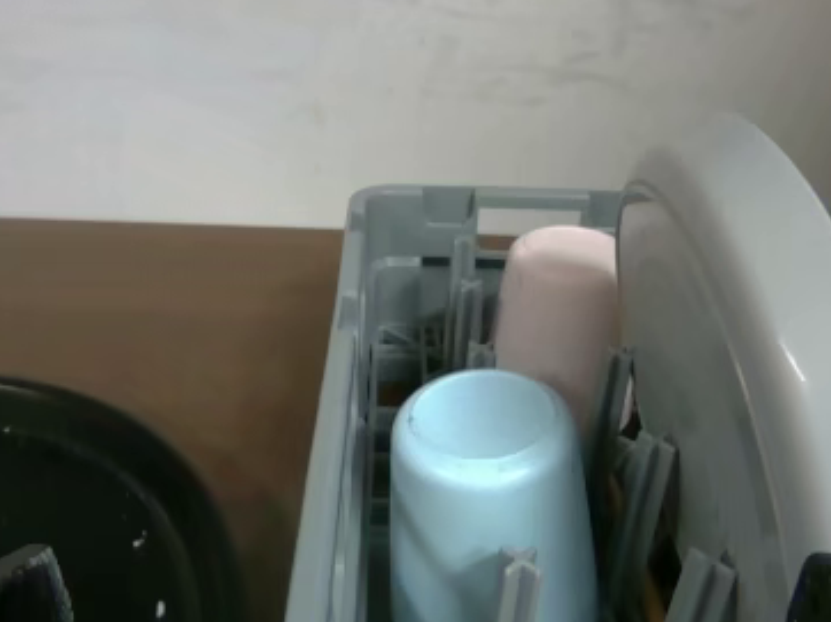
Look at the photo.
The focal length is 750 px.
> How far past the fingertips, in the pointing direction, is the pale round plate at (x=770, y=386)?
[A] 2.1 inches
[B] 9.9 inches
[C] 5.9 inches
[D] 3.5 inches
A
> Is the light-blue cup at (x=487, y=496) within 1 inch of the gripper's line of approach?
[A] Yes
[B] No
B
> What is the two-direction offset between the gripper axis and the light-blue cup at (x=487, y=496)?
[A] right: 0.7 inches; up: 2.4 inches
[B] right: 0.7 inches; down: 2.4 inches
B
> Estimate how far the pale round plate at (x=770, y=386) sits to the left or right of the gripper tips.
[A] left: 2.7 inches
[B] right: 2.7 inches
B
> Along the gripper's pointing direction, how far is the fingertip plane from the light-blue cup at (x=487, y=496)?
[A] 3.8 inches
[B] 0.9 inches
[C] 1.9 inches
A
